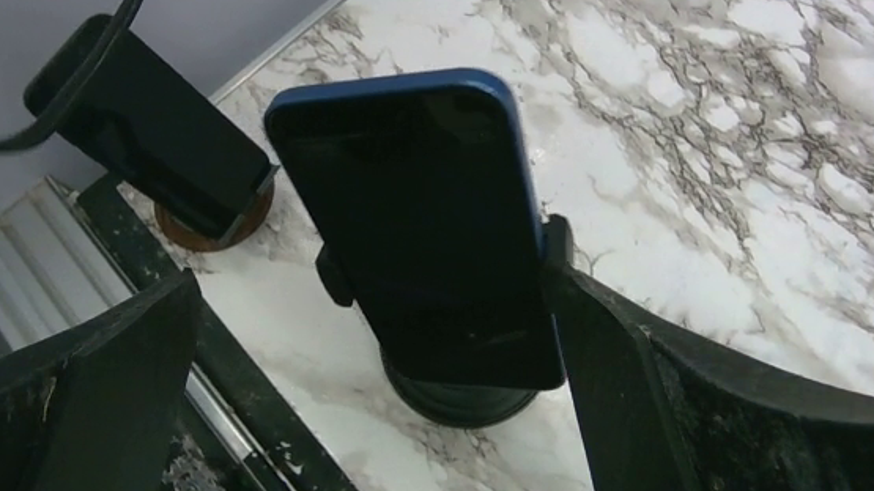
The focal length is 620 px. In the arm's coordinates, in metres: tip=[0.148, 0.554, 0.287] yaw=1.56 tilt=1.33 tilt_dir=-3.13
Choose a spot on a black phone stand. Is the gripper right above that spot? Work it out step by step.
Black phone stand: pixel (457, 406)
Where the gripper would land: (419, 374)
Gap right in the picture ~ 0.010 m
Gap up in the picture ~ 0.007 m (measured in the arm's xy plane; from this camera angle, the point appears below the landing spot)
Picture right, in the arm's axes = (cos(yaw), sin(yaw)) = (cos(1.56), sin(1.56)) = (0.011, 1.000)
Picture up, in the arm's axes = (-sin(yaw), cos(yaw)) = (-1.000, 0.011)
Move = gap right * picture right + gap up * picture up = 0.010 * (0.011, 1.000) + 0.007 * (-1.000, 0.011) = (-0.007, 0.010) m
New position = tip + move = (0.148, 0.554) + (-0.007, 0.010) = (0.141, 0.564) m
Length of the move = sqrt((-0.007)**2 + 0.010**2) = 0.012 m
Lined up (within 0.02 m)? 0.012 < 0.02, so yes
